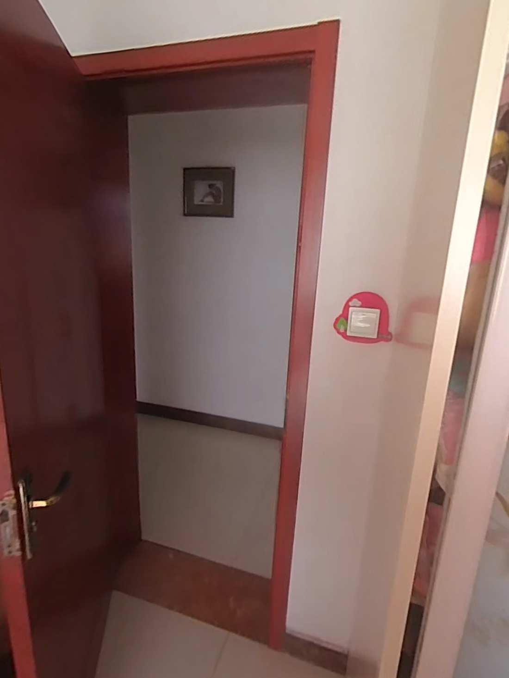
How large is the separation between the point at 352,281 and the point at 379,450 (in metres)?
0.584

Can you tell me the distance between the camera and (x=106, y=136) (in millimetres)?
1494

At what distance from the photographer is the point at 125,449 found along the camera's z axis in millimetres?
1644

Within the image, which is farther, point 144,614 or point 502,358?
point 144,614

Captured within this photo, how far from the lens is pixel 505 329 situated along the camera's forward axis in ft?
1.524

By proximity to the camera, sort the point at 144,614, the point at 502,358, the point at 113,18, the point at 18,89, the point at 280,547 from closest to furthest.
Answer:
the point at 502,358
the point at 18,89
the point at 113,18
the point at 280,547
the point at 144,614

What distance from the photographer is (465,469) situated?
520 mm

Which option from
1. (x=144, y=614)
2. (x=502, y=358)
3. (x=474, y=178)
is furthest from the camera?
(x=144, y=614)

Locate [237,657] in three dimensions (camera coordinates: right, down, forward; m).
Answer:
(-0.070, 1.282, 1.444)

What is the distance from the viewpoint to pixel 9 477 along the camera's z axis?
71.7 cm

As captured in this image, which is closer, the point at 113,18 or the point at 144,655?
the point at 113,18

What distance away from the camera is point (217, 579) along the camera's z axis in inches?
69.22

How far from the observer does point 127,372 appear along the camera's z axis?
1662 mm

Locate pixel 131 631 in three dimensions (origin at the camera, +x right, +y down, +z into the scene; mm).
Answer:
(-514, 1227, 1503)

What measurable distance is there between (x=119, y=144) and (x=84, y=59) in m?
0.458

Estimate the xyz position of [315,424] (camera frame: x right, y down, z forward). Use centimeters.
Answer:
(21.0, 29.4, 122.9)

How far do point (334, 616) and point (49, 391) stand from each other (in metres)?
1.327

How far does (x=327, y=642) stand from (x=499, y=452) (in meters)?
1.351

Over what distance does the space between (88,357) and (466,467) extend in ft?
4.008

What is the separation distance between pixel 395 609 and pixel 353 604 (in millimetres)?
986

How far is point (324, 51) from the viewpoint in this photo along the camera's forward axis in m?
0.976

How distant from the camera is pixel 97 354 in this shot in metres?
1.431

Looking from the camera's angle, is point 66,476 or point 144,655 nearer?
point 66,476
